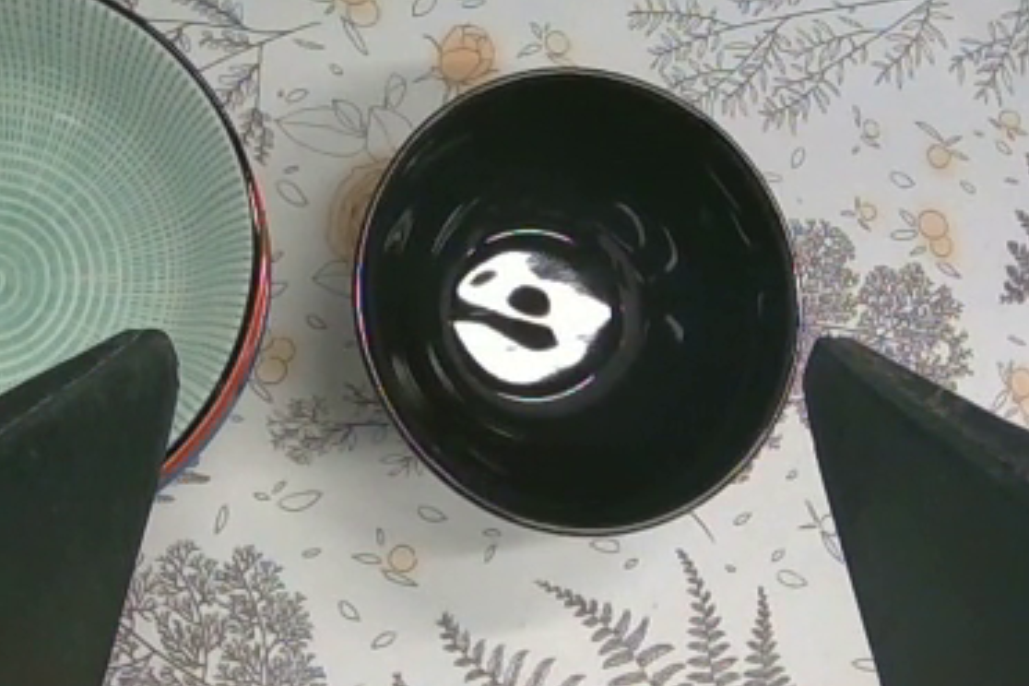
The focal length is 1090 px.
Prompt: need width of the black bowl at 579,286
Report lengths in centimeters.
Response: 11.0 cm

Prompt: How far away from the viewer does the black bowl at 579,286 sit, in centimeters?
Response: 30.3 cm

